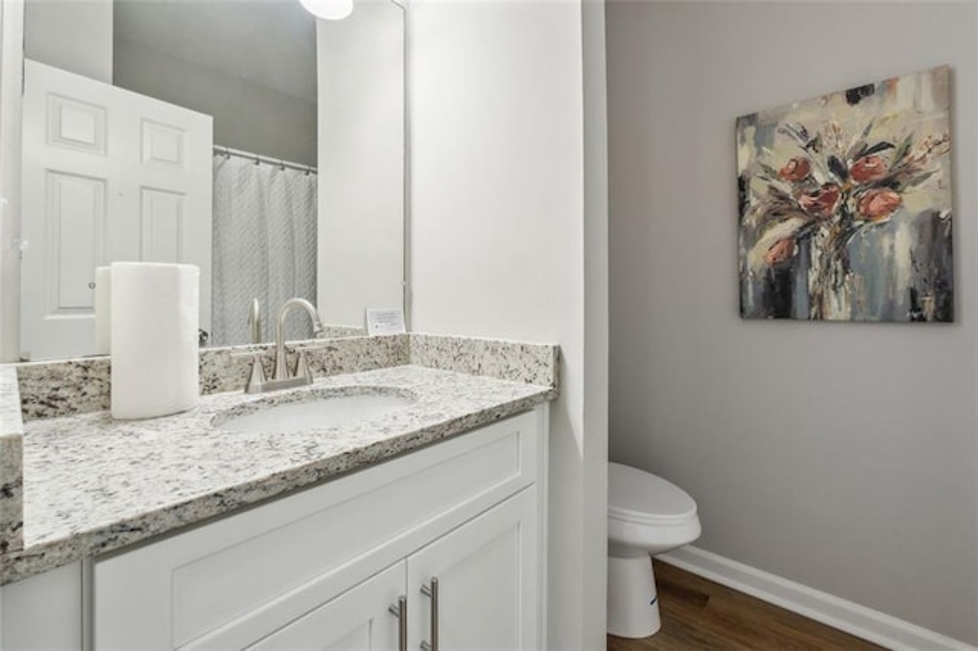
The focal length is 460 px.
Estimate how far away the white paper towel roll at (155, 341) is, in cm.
79.9
